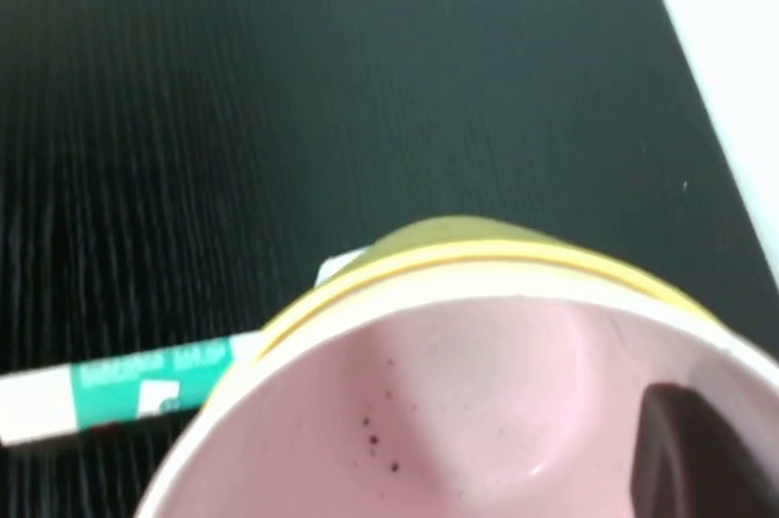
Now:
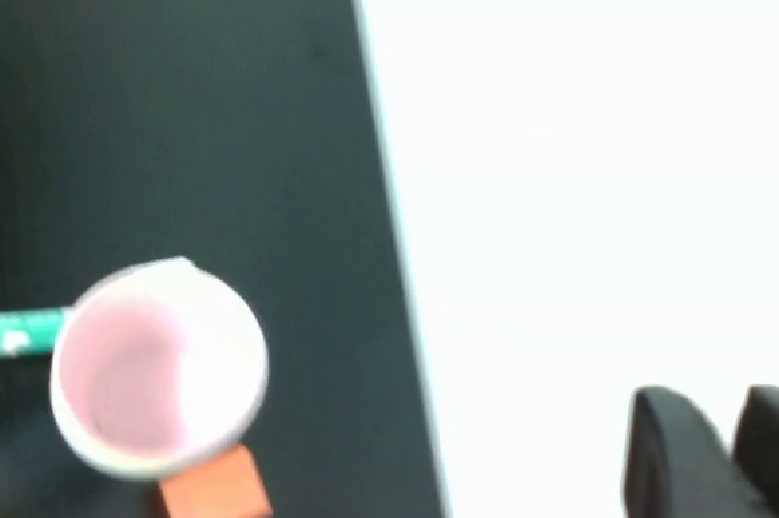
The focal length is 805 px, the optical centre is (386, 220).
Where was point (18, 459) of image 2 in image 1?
out of view
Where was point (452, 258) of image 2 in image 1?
out of view
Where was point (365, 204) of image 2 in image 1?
[683, 131]
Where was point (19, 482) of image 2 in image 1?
out of view
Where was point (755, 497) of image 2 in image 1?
on the gripper
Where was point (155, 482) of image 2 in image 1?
out of view
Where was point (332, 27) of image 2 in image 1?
out of view
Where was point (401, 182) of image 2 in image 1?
[733, 91]
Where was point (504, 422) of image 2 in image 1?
out of view
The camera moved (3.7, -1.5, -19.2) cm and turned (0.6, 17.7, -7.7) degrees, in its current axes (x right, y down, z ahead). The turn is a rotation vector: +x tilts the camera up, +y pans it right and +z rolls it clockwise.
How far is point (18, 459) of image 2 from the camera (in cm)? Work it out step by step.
In image 1: out of view, so can't triangulate
Estimated depth ~ 41.5 cm
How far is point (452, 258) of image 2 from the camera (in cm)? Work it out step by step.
In image 1: out of view, so can't triangulate
Estimated depth ~ 59.6 cm
